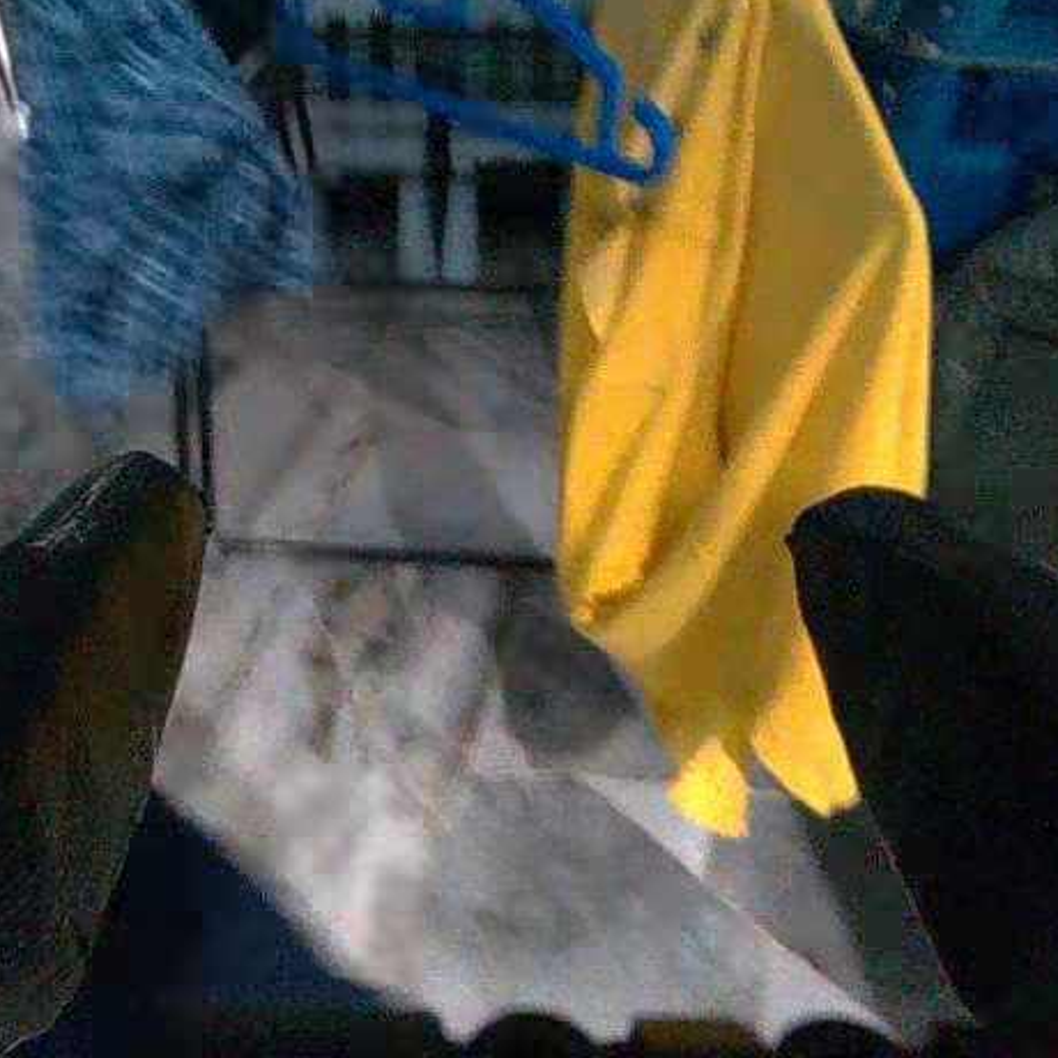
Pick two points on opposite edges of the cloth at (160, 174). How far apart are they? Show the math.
Physical size ≈ 14.9 cm
Edge pixels: (23, 184), (287, 165)
Size in the image = sqrt((287 - 23)^2 + (184 - 165)^2) = 265 px
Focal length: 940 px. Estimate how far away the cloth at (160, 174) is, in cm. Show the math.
Depth = focal length * physical size / size in the image = 940 * 14.9 / 265 = 52.9 cm
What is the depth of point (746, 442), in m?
0.495
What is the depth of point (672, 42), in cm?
44.0
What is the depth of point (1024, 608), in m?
0.071
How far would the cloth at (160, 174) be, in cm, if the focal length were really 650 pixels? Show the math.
Depth = focal length * physical size / size in the image = 650 * 14.9 / 265 = 36.5 cm
